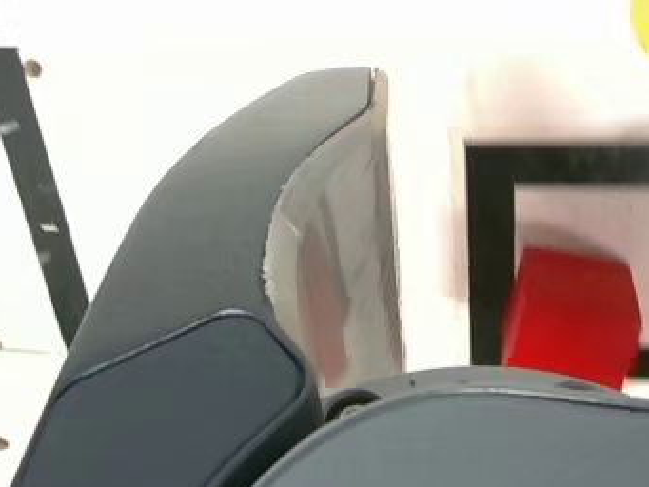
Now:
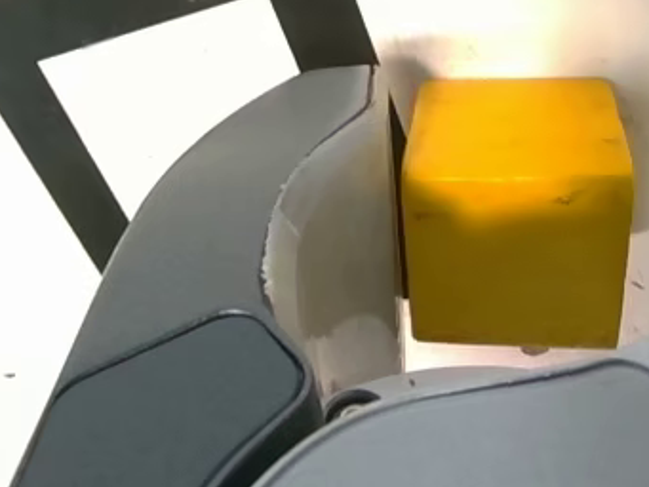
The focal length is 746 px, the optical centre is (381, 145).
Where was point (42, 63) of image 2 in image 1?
[516, 189]
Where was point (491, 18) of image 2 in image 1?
out of view
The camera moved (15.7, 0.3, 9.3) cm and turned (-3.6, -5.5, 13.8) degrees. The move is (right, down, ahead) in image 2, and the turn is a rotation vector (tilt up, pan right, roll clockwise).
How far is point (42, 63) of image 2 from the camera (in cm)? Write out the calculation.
Match in image 1: (516, 189)
Lens distortion: small
Without the rotation = (516, 189) rotated by (3.6, 5.5, -13.8) degrees = (592, 100)
Shift in x = 592 - 42 = 550 px
Pixels from centre = 592 - 381 = 211 px
Depth = (focal length * move right - pixels from centre * move ahead) / shift = (746 * 15.7 - 211 * 9.3) / 550 = (11712.2 - 1962.3) / 550 = 9749.9 / 550 = 17.7 cm
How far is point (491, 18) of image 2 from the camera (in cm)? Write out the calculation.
Match in image 1: out of view, so can't triangulate
Depth: about 15.4 cm
